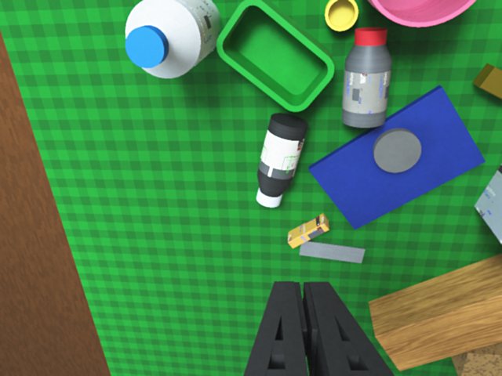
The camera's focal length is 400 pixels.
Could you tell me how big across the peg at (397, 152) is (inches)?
2.0
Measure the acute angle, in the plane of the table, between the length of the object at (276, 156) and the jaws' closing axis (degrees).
78
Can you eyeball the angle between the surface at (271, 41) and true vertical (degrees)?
90
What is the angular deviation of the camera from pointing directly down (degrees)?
29
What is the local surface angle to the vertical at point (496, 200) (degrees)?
0
